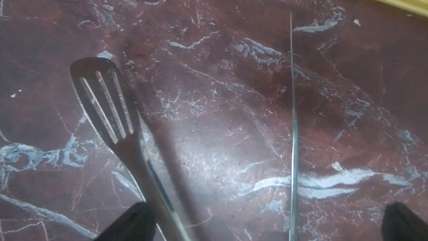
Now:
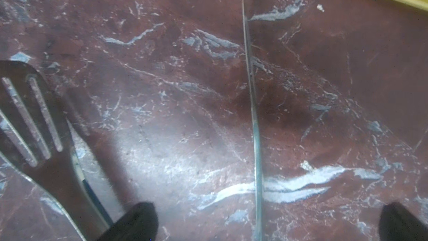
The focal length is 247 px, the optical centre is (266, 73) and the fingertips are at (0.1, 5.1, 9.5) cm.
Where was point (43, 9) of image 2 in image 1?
[124, 17]
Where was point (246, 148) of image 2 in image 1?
[282, 145]
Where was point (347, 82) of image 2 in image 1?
[380, 92]
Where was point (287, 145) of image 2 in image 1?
[321, 146]
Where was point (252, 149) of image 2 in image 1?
[289, 146]
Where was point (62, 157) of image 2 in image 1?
[132, 139]
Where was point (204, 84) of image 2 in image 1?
[249, 86]
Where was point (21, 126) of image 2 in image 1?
[107, 111]
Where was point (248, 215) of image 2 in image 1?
[282, 206]
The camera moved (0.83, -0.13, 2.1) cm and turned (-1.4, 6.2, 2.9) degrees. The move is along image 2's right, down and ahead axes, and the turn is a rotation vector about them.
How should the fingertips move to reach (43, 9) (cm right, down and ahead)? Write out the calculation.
In image 1: (124, 17)
Lens distortion: small
Corrected for the turn = (124, 17) rotated by (1.4, -6.2, -2.9) degrees = (82, 15)
Parallax in x = 82 - 43 = 39 px
Pixels from centre = 82 - 266 = -184 px
Depth = (focal length * move right - pixels from centre * move ahead) / parallax = (247 * 0.83 - (-184) * 2.1) / 39 = (205.01 - (-386.4)) / 39 = 591.41 / 39 = 15.2 cm
Right of the camera ≈ -13.8 cm
Down from the camera ≈ -3.7 cm
From the fingertips = (right, down, depth) - fingertips = (-13.8, -3.7, 15.2) - (0.1, 5.1, 9.5) = (-13.9, -8.8, 5.7) cm
Between the fingers? no
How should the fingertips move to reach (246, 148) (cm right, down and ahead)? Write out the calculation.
In image 1: (282, 145)
Lens distortion: small
Corrected for the turn = (282, 145) rotated by (1.4, -6.2, -2.9) degrees = (259, 138)
Parallax in x = 259 - 246 = 13 px
Pixels from centre = 259 - 266 = -7 px
Depth = (focal length * move right - pixels from centre * move ahead) / parallax = (247 * 0.83 - (-7) * 2.1) / 13 = (205.01 - (-14.7)) / 13 = 219.71 / 13 = 16.9 cm
Right of the camera ≈ -1.4 cm
Down from the camera ≈ 4.7 cm
From the fingertips = (right, down, depth) - fingertips = (-1.4, 4.7, 16.9) - (0.1, 5.1, 9.5) = (-1.5, -0.4, 7.4) cm
Between the fingers? no
